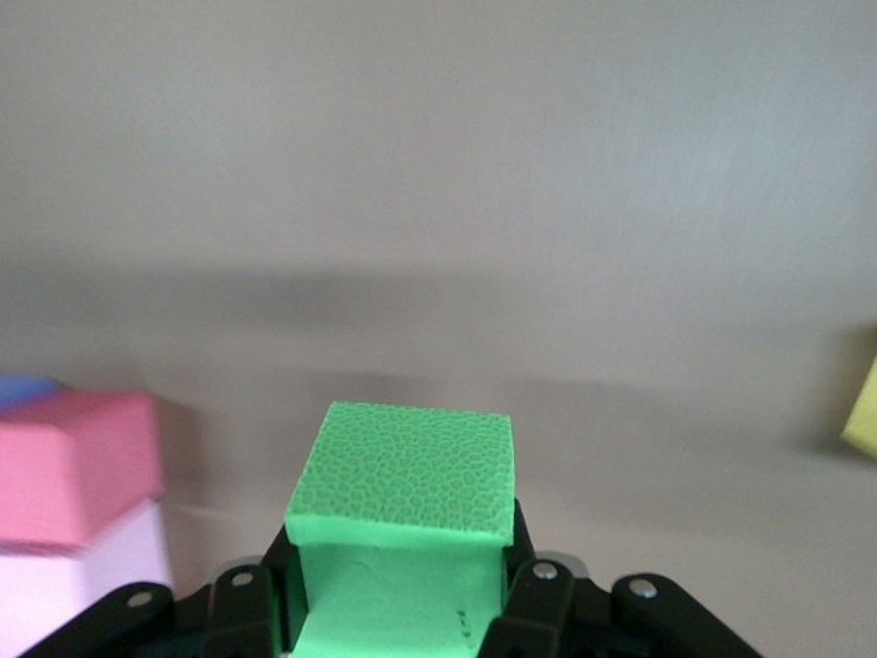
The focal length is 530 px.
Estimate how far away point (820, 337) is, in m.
0.252
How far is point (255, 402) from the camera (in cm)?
29.3
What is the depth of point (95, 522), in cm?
26.9
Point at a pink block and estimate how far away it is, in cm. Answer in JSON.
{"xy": [80, 462], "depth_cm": 25.7}
